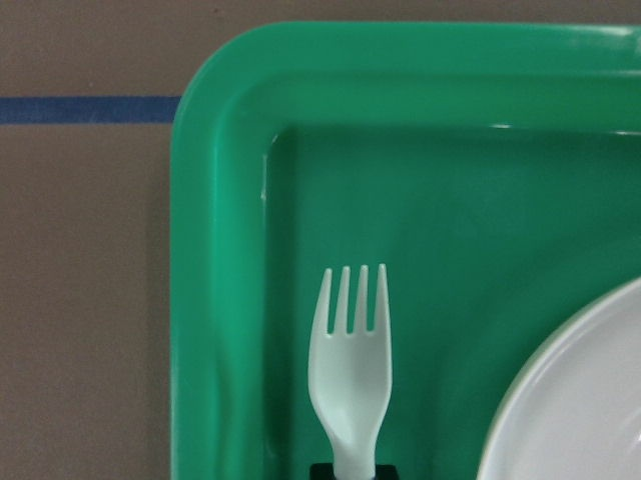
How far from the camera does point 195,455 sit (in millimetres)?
165

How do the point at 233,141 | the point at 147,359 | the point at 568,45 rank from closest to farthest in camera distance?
the point at 568,45
the point at 233,141
the point at 147,359

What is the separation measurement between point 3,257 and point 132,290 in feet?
0.175

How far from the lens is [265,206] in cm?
17.4

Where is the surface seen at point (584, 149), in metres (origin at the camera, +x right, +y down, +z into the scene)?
(0.095, -0.033, 0.167)

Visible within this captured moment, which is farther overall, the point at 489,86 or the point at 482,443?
the point at 482,443

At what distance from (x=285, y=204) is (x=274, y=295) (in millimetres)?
35

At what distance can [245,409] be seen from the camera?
177 mm

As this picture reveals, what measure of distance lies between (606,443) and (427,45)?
156mm

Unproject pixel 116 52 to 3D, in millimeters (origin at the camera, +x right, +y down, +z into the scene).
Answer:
(-76, -71, 173)

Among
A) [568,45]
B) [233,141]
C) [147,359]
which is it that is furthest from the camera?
[147,359]

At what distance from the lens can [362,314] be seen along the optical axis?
159mm

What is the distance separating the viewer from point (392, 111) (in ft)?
0.533

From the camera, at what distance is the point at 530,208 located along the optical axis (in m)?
0.169

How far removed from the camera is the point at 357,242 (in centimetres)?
17.4

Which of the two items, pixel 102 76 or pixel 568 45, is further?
pixel 102 76

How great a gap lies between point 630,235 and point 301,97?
0.421ft

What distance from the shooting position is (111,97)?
175mm

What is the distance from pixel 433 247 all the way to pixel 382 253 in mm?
19

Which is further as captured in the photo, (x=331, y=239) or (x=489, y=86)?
(x=331, y=239)

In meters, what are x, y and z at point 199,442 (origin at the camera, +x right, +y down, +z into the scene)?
(-0.043, 0.071, 0.165)

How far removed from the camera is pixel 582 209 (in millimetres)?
169
